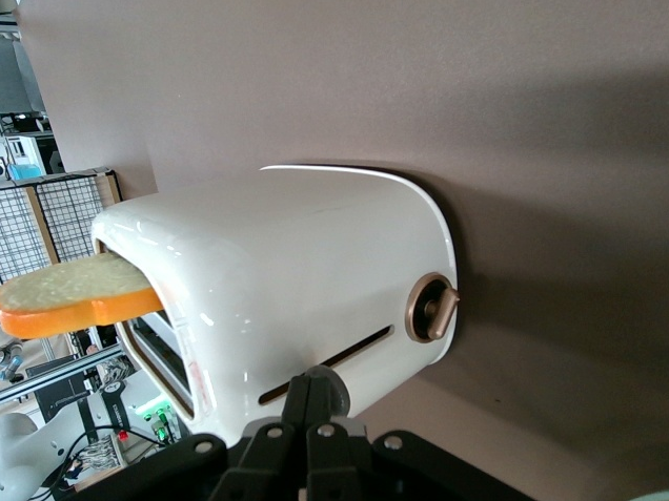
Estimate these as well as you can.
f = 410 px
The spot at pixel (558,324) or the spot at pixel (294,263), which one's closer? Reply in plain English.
It's the spot at pixel (294,263).
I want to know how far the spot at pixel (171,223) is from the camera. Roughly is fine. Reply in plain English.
I'd estimate 20 centimetres.
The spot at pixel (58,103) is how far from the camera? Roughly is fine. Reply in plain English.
About 113 centimetres.
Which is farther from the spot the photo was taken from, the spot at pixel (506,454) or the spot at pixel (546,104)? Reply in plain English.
The spot at pixel (506,454) is more distant.
